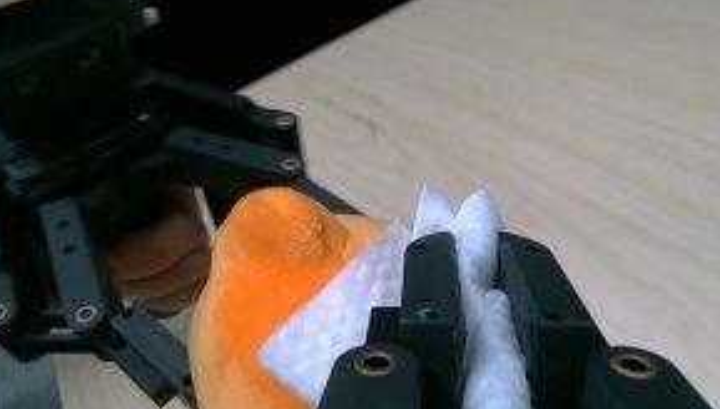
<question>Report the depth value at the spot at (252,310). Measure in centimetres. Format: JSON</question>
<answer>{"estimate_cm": 11.3}</answer>
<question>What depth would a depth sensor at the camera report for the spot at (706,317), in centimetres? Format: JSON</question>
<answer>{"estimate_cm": 21.7}</answer>
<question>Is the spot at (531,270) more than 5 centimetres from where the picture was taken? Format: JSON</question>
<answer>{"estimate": true}</answer>
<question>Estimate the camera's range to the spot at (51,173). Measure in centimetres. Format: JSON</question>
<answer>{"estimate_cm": 17.7}</answer>
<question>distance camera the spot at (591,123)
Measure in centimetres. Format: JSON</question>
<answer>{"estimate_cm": 35.0}</answer>
